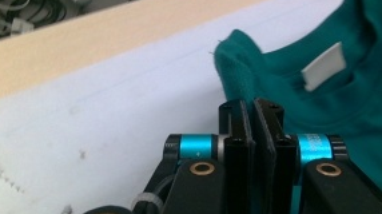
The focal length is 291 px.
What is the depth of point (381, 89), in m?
0.21
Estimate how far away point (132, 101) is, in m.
0.20
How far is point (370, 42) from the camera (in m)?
0.20
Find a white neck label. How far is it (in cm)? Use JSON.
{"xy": [323, 65], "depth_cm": 19.5}
